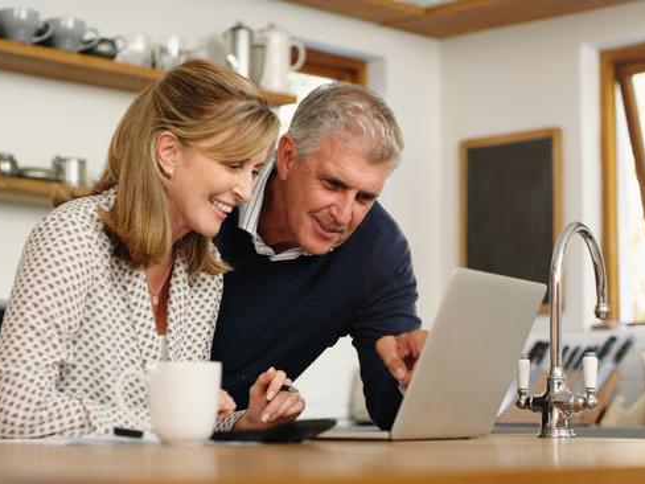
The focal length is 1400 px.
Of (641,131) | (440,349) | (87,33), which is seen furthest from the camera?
(641,131)

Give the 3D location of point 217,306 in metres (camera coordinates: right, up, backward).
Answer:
(-0.17, -0.10, -2.28)

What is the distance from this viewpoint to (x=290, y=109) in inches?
211

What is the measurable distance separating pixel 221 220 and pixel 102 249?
0.73 feet

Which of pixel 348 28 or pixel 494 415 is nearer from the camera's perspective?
pixel 494 415

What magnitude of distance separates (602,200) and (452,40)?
0.93 metres

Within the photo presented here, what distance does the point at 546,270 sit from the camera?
512 centimetres

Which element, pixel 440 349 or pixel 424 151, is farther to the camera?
pixel 424 151

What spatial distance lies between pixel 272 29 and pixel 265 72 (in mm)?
148

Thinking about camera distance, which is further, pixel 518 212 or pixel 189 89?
pixel 518 212

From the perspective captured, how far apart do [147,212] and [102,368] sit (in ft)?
0.78

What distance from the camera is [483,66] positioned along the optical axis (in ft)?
18.0

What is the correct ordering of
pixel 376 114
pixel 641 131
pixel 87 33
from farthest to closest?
pixel 641 131 → pixel 87 33 → pixel 376 114

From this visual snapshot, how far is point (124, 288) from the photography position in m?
2.06

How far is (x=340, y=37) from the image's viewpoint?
5.27 m

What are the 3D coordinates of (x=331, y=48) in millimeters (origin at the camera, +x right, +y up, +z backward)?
(32, 729, -5269)

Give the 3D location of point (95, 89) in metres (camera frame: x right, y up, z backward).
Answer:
(-0.73, 0.49, -4.54)

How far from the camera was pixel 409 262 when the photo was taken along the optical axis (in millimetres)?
2771

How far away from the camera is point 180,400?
5.36 feet

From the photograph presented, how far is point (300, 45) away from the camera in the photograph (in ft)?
15.9

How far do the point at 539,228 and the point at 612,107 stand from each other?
0.53m

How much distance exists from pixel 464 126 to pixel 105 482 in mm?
4656

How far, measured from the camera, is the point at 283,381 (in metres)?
2.01
